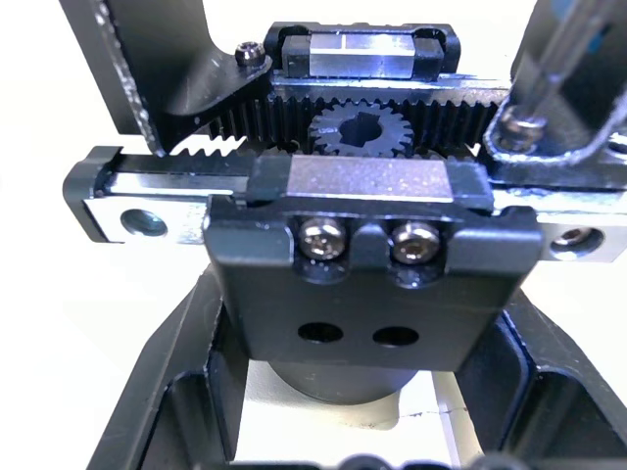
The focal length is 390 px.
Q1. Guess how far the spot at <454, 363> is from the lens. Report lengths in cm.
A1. 7.1 centimetres

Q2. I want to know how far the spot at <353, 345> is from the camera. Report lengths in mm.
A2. 66 millimetres

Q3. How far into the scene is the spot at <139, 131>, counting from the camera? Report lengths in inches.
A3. 2.9 inches

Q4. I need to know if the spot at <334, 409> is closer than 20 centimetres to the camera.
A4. yes

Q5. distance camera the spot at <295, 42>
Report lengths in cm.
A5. 7.7 centimetres

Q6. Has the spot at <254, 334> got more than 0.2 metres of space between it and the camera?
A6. no

